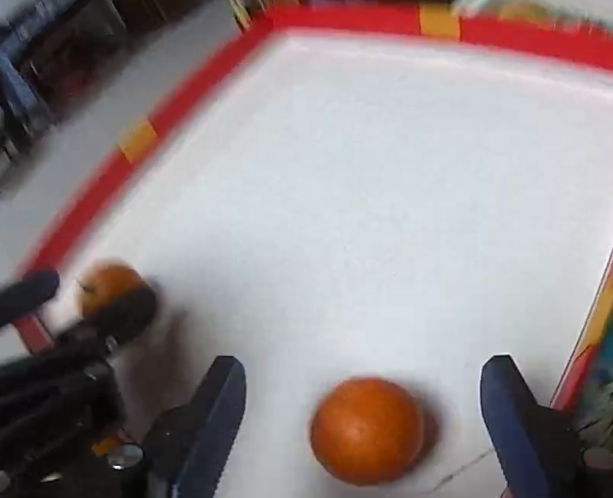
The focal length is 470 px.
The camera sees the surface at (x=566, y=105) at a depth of 18.9 cm.
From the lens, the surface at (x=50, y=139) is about 299.2 cm away.
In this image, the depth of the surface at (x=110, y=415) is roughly 12.3 cm.
